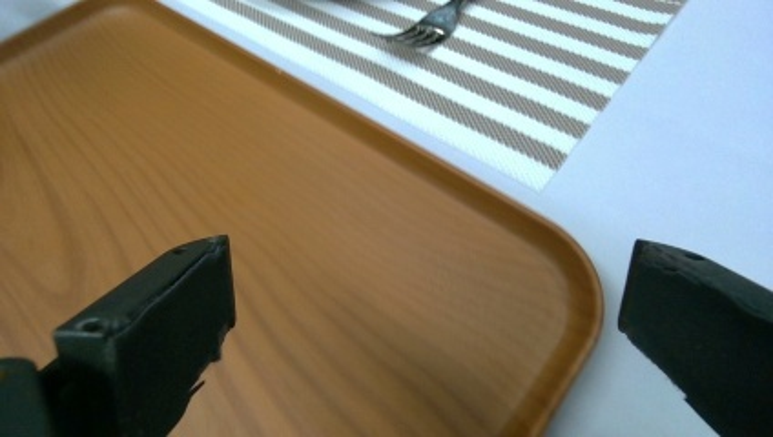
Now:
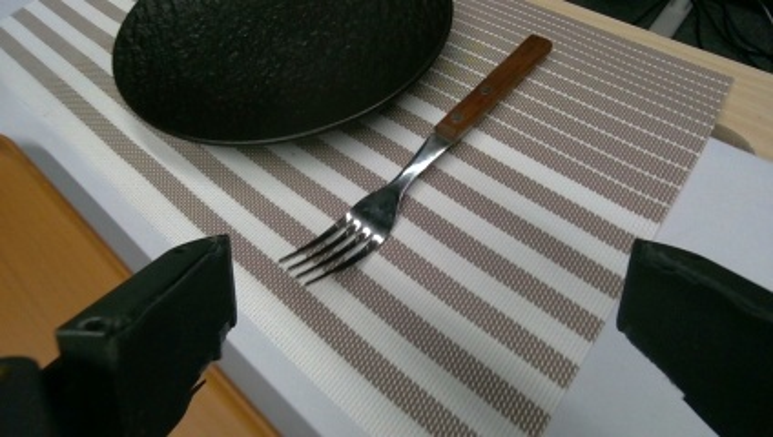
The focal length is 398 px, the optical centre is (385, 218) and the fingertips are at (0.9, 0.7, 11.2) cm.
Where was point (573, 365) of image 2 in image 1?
[584, 124]
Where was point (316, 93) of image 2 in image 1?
out of view
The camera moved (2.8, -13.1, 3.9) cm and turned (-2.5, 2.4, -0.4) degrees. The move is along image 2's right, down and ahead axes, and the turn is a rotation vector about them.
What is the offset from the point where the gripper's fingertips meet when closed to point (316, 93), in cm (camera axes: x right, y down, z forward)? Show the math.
Match in image 1: out of view, so can't triangulate
Depth ≈ 22.4 cm
Right of the camera = (x - centre x) * depth / focal length = (316 - 385) * 22.4 / 398 = -3.9 cm
Down from the camera = (y - centre y) * depth / focal length = (93 - 218) * 22.4 / 398 = -7.0 cm
From the fingertips = (right, down, depth) - fingertips = (-3.9, -7.0, 22.4) - (0.9, 0.7, 11.2) = (-4.8, -7.7, 11.2) cm
If I closed now, would that point be between the fingertips? no
